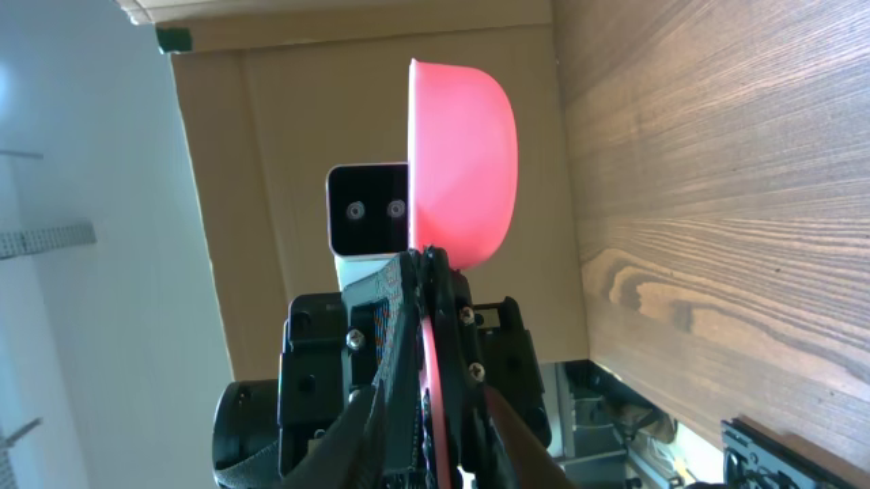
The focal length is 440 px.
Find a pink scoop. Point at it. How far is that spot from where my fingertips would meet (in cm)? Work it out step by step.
Where the fingertips would meet: at (429, 405), depth ≈ 9.5 cm
Pink scoop: at (460, 114), depth ≈ 12.9 cm
Forward = object depth - fingertip depth = 12.9 - 9.5 = 3.4 cm
Right of the fingertips ≈ 0.9 cm
Down from the fingertips ≈ -7.3 cm
Total distance = √(forward² + right² + down²) = √(3.4² + 0.9² + (-7.3)²) = 8.1 cm
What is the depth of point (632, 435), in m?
2.398
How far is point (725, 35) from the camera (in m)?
0.448
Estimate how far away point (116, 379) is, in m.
2.529
